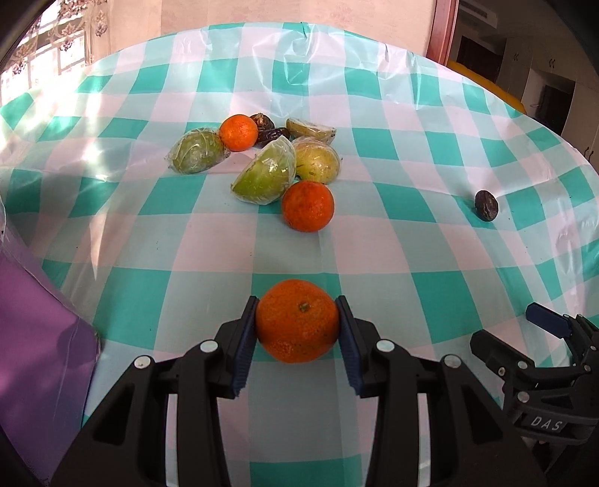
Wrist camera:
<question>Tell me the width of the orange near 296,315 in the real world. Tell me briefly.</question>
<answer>About 3.8cm across.</answer>
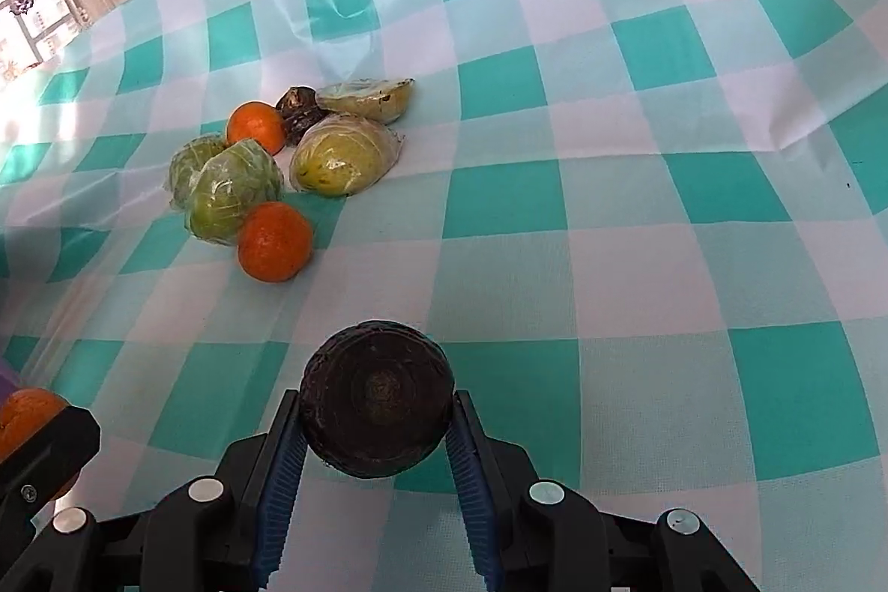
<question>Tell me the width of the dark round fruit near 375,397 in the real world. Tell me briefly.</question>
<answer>About 3.7cm across.</answer>
